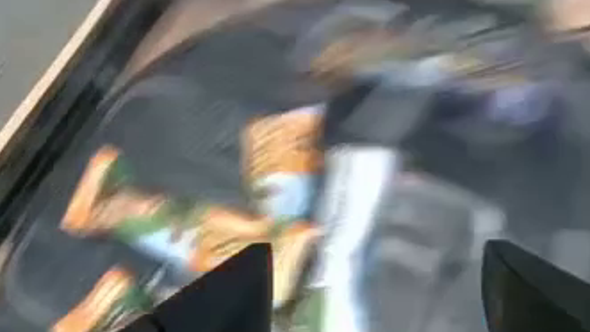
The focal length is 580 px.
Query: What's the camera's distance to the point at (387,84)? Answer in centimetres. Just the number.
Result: 31.5
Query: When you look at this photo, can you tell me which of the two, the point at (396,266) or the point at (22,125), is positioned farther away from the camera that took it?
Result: point at (22,125)
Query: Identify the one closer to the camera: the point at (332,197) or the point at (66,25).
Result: point at (332,197)
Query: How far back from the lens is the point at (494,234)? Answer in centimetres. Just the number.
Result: 27.4
